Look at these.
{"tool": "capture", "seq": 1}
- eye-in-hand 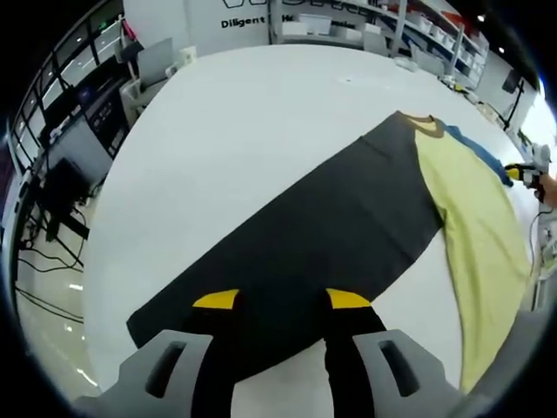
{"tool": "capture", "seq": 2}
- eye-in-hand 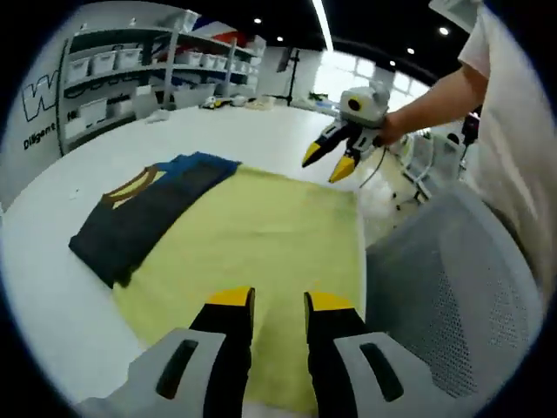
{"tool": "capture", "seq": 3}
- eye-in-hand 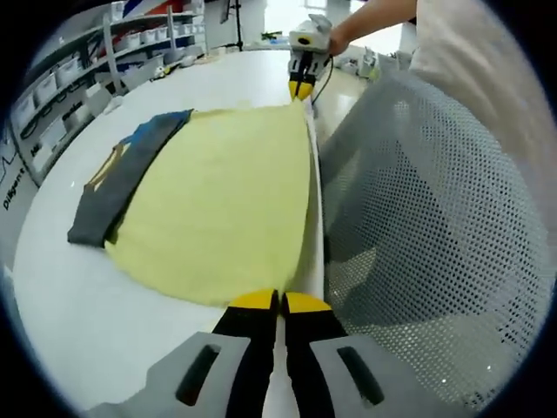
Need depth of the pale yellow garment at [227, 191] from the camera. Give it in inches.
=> 8.4 inches.
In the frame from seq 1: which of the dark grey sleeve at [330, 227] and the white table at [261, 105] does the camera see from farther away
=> The white table.
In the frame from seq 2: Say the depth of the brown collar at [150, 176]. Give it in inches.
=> 11.9 inches.
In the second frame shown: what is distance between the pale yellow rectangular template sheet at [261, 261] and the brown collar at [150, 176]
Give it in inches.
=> 11.5 inches.
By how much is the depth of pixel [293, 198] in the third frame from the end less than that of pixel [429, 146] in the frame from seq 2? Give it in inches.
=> 46.4 inches.
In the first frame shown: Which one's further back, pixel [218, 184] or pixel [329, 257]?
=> Pixel [218, 184].
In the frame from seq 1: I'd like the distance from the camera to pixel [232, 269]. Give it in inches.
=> 5.3 inches.
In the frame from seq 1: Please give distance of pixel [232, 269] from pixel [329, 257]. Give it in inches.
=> 3.0 inches.
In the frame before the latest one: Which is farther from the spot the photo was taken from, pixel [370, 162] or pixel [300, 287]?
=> Pixel [370, 162].
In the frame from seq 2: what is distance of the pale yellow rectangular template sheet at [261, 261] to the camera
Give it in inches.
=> 8.1 inches.
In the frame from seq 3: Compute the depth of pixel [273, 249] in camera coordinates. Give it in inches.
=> 6.7 inches.
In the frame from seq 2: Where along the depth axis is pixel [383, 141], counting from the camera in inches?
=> 12.4 inches.
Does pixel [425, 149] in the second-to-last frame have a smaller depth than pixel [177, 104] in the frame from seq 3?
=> Nope.
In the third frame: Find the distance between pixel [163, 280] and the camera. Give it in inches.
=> 5.7 inches.
